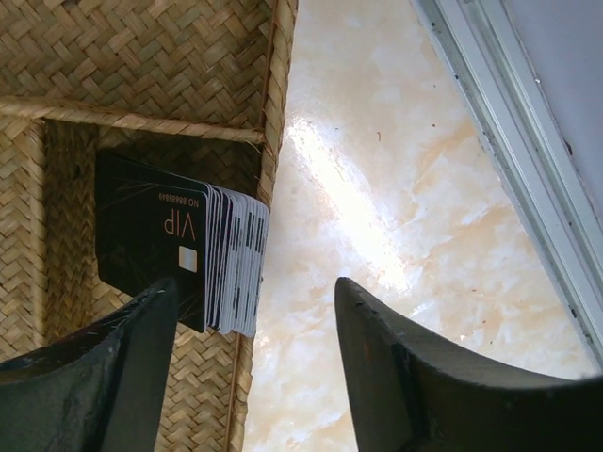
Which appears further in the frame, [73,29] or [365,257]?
[365,257]

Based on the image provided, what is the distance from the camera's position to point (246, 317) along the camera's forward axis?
157 mm

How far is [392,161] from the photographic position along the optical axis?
0.218m

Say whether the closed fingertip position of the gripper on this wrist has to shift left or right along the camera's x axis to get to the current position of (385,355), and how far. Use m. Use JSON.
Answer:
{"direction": "right", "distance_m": 0.034}

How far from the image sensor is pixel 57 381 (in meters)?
0.058

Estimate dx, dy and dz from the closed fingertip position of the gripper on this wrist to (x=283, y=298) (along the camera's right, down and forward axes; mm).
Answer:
(6, 19, 80)

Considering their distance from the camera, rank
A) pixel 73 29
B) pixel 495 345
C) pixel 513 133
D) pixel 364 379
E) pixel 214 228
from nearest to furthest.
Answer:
pixel 364 379
pixel 214 228
pixel 73 29
pixel 513 133
pixel 495 345

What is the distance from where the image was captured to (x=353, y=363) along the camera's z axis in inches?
4.56

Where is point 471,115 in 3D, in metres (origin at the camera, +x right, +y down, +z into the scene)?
(0.088, -0.058, 0.220)

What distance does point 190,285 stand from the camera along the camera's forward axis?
6.04 inches

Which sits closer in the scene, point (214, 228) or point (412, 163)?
point (214, 228)

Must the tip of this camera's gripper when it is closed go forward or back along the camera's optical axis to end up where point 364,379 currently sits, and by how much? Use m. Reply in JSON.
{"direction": "back", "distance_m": 0.043}

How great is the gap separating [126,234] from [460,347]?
0.471 feet

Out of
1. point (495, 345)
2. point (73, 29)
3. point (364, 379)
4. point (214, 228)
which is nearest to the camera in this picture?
point (364, 379)

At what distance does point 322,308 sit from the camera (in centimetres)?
23.3

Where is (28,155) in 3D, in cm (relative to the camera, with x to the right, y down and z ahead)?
(-13.0, -3.3, 18.2)

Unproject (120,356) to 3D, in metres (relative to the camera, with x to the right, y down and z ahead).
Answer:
(-0.038, 0.027, 0.082)

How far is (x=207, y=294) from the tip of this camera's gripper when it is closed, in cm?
1.9

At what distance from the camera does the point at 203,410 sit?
234 millimetres

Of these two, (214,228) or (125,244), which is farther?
(125,244)

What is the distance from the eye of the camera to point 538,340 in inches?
10.28

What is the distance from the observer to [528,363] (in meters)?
0.264

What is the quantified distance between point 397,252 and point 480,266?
0.168ft

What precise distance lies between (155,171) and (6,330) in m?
0.128

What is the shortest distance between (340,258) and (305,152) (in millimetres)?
61

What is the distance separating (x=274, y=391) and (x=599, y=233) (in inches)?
8.85

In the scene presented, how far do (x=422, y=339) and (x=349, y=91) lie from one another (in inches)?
5.73
